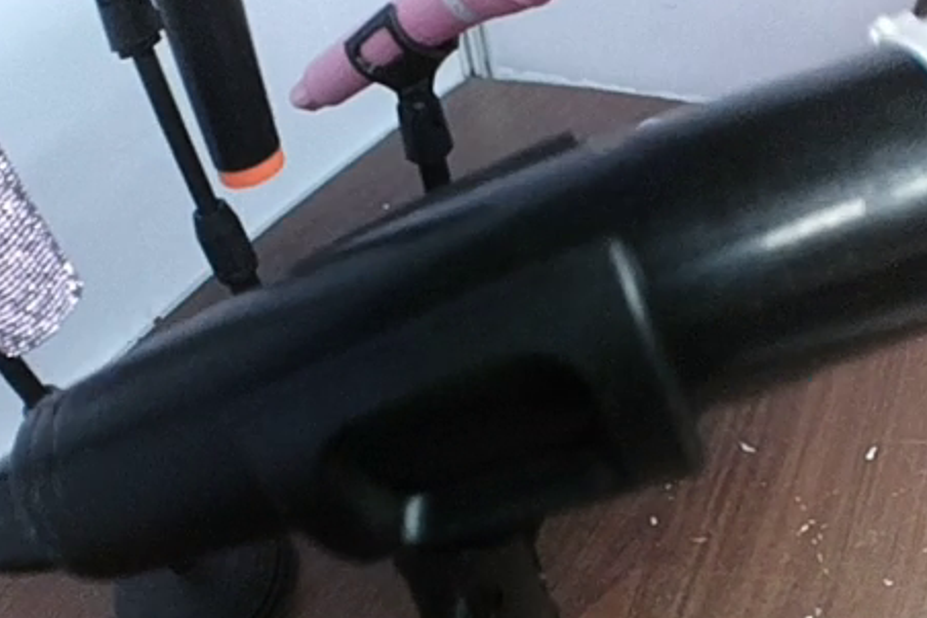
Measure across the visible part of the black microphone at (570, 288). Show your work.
Real size ≈ 4.0 cm
Endpoints: (522, 160), (645, 482)
Size in pixels = sqrt((645 - 522)^2 + (482 - 160)^2) = 345 px
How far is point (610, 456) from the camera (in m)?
0.08
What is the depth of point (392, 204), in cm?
58.0
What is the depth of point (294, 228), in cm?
57.8
